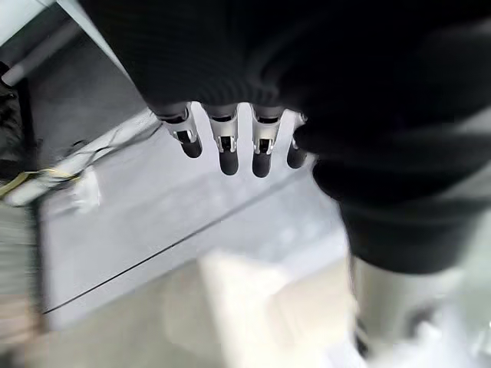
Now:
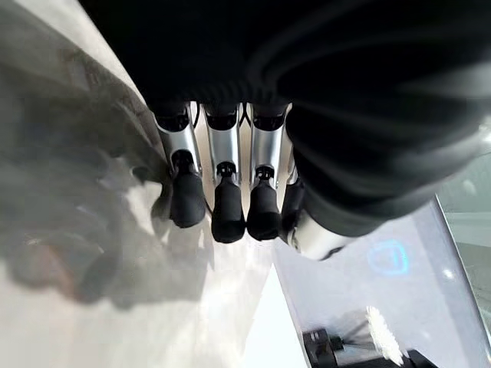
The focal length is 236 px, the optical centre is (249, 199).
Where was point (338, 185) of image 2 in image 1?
on the gripper
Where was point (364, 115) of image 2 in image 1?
on the gripper
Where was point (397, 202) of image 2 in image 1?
on the gripper
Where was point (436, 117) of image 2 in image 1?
on the gripper
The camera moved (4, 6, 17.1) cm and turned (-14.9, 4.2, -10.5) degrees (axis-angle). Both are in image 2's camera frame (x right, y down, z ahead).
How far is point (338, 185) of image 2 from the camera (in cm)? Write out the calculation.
In image 1: it moves with the camera, so can't triangulate
Depth by eye ≈ 6.9 cm
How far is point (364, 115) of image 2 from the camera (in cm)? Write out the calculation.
In image 1: it moves with the camera, so can't triangulate
Depth by eye ≈ 5.0 cm
